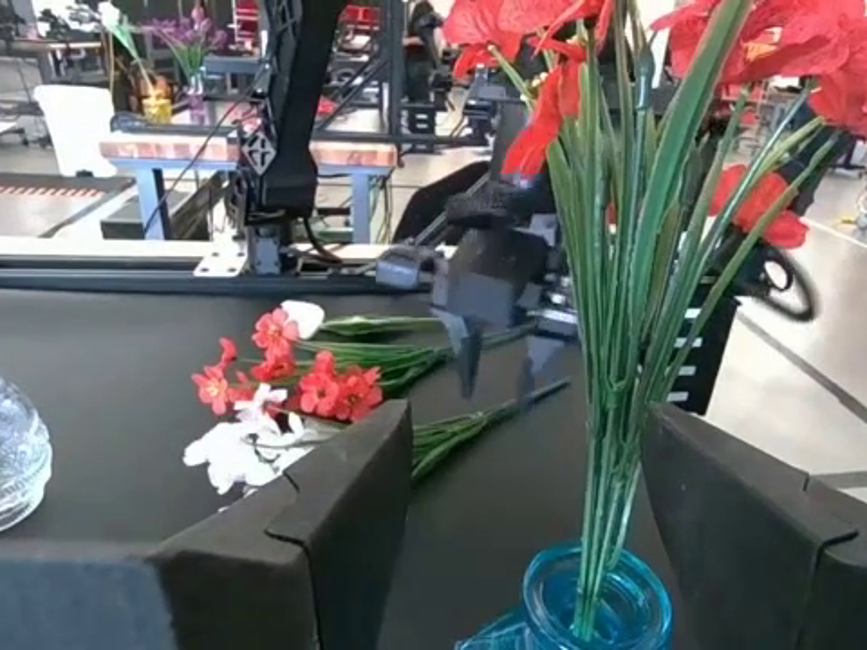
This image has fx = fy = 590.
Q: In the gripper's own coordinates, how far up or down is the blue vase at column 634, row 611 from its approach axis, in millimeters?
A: The gripper should go 89 millimeters down.
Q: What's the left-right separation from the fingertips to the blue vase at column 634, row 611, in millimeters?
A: My estimate is 38 millimeters right.
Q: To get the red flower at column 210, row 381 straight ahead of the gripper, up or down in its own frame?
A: Go down.
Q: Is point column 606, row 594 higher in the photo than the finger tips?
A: No.
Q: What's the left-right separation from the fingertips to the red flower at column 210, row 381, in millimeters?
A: My estimate is 208 millimeters left.
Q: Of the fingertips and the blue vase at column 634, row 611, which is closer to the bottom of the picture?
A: The blue vase at column 634, row 611 is closer to the bottom edge than the fingertips.
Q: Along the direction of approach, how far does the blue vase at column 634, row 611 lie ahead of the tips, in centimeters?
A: 4.4 centimeters forward.
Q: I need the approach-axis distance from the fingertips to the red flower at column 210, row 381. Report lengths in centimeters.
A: Around 28.9 centimeters forward.
